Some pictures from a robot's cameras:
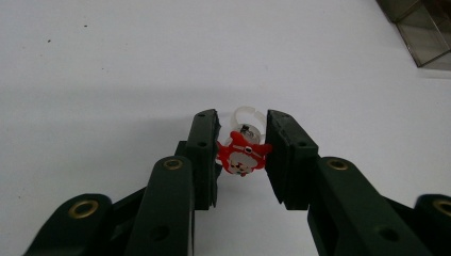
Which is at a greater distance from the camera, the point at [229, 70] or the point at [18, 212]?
point at [229, 70]
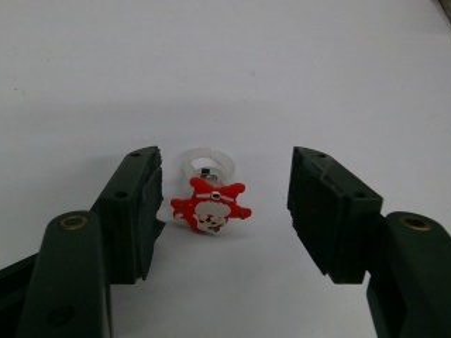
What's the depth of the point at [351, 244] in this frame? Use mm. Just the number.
76
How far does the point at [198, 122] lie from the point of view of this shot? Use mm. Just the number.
140
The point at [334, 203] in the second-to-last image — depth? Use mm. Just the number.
60
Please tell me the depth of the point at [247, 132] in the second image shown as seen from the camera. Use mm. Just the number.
148
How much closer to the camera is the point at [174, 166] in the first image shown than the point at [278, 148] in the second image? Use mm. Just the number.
79
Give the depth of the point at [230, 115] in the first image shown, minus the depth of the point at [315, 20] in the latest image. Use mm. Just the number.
-59
